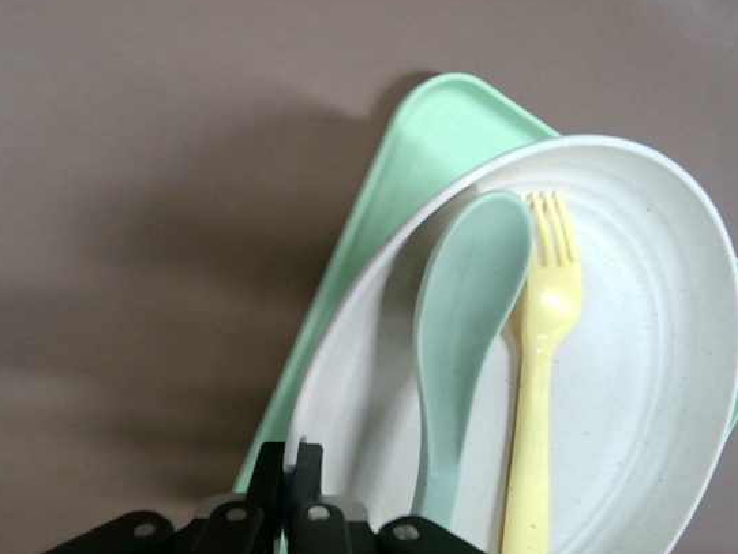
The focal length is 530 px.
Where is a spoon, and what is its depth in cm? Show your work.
Position in the image: (478, 262)
Endpoints: (420, 451), (500, 191)
Apparent size = √((500 - 420)² + (451 - 191)²) = 272 px
Physical size ≈ 8.1 cm
Distance from the camera = focal length · physical size / apparent size = 530 · 8.1 / 272 = 15.8 cm
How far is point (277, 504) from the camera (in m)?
0.13
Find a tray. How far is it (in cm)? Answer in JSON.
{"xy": [453, 122], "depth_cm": 25.8}
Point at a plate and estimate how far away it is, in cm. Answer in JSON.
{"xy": [648, 363], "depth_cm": 19.9}
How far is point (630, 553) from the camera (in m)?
0.20
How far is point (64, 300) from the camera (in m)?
0.21
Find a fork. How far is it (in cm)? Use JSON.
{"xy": [551, 302], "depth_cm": 18.0}
